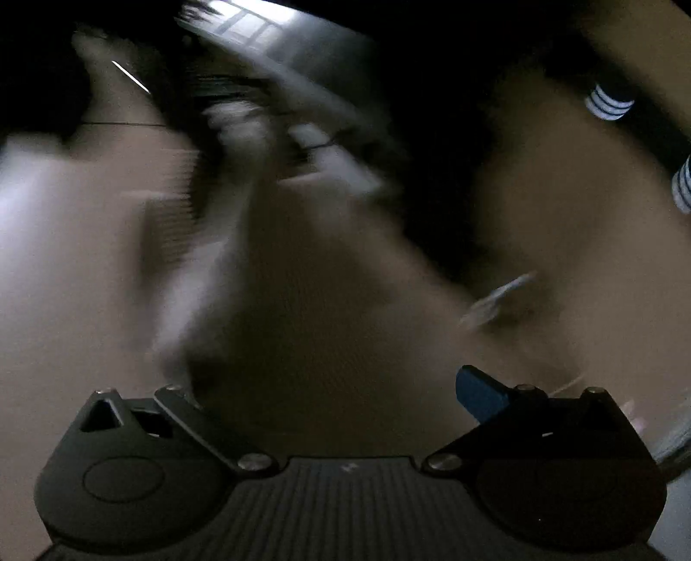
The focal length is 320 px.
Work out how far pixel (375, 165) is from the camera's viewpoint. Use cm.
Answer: 40.8 cm
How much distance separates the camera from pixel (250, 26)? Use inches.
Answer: 13.6 in
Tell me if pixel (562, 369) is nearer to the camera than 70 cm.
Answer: Yes
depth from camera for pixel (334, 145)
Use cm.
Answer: 40.8 cm
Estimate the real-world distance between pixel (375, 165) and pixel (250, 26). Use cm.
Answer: 30.4 cm
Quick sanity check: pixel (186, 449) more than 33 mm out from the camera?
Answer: Yes
